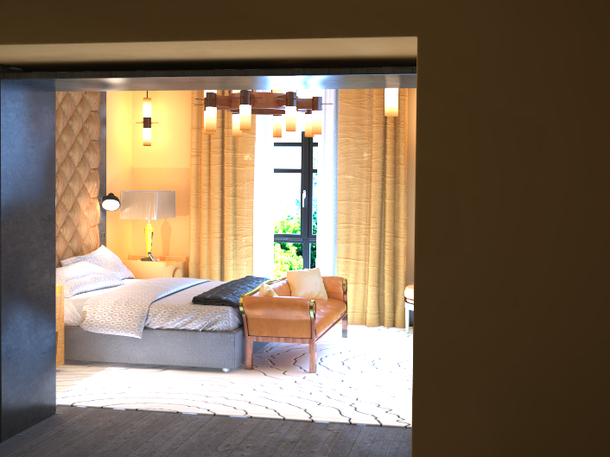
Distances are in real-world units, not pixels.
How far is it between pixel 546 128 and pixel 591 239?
0.53 meters

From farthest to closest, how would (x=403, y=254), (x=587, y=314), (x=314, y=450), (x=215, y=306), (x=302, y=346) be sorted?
(x=403, y=254) → (x=302, y=346) → (x=215, y=306) → (x=314, y=450) → (x=587, y=314)

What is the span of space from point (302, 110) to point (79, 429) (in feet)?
10.8

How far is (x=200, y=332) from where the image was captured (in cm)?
621

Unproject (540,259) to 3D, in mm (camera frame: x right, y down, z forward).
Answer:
(1040, 138, 3331)

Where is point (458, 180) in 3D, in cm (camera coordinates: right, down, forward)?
(69, -21, 339)

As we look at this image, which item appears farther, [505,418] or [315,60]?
[315,60]

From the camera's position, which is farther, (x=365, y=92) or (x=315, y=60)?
(x=365, y=92)

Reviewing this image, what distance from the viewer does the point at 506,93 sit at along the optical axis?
10.9ft

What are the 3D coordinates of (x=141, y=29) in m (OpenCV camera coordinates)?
(-0.78, -0.95, 3.70)

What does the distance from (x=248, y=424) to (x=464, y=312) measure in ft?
6.70

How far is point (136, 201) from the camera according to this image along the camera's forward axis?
26.9ft

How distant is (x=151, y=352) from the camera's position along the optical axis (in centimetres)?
632

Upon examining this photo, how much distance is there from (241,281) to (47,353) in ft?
7.95

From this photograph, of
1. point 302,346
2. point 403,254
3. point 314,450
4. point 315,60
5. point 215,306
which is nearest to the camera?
point 315,60

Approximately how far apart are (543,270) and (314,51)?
5.13 feet

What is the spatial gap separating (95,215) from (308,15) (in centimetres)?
500

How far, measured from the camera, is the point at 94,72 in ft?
14.3

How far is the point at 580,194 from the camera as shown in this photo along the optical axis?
3275 mm

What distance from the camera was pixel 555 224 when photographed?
130 inches

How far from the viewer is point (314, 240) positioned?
874 cm

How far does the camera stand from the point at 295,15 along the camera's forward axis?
3.52 metres

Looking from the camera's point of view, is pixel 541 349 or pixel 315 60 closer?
pixel 541 349
